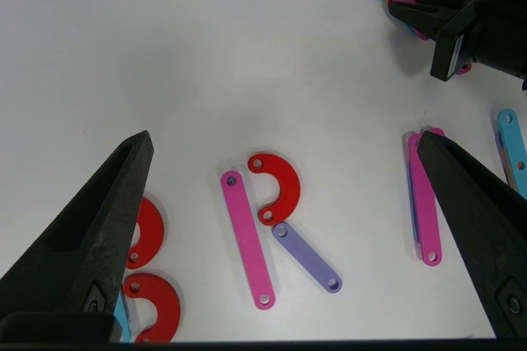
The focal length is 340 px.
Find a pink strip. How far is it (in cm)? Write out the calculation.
Location: (232, 181)
Opposite edges: (229, 171), (267, 309)
Apparent span = √((267 - 229)² + (309 - 171)²) = 143 px
Actual span ≈ 13.1 cm
Distance = focal length · actual span / apparent span = 340 · 13.1 / 143 = 31.1 cm
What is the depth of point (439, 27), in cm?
29.9
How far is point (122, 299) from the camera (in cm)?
30.6
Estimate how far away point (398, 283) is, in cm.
33.9
